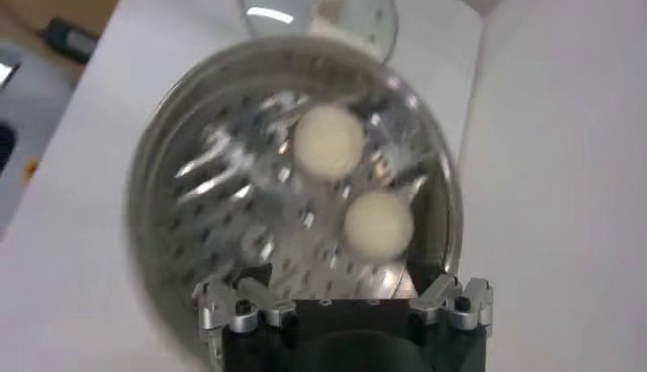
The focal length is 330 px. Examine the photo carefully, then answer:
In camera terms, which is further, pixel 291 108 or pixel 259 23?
pixel 259 23

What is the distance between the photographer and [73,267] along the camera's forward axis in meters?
0.383

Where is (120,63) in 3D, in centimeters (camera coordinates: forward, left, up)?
(42.9, 26.7, 16.8)

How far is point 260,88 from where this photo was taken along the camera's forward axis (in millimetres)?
340

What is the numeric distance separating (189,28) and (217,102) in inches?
8.85

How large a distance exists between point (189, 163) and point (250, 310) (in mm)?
197

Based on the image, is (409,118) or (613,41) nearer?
(409,118)

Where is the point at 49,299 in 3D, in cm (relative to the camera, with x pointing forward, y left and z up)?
(37.1, 31.2, -12.1)

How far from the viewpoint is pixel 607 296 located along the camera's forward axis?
0.369 metres

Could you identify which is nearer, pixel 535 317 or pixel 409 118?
pixel 409 118

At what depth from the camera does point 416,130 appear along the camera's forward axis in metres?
0.349

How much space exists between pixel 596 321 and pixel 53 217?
2.069 ft

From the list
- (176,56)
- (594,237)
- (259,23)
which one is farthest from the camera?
(259,23)

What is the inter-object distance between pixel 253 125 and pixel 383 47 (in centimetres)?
36.4

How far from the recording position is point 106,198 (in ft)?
1.328

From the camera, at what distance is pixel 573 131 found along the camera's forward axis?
0.464 m

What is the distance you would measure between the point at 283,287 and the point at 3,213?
0.838 metres

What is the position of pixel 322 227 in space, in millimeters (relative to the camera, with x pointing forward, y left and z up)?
(354, 3, -38)

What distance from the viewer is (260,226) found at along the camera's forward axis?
0.328 meters

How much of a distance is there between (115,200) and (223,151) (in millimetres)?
190

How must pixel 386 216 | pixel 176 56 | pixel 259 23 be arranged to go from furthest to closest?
1. pixel 259 23
2. pixel 176 56
3. pixel 386 216

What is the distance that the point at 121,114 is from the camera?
422mm

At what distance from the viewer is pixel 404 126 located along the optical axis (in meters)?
0.356
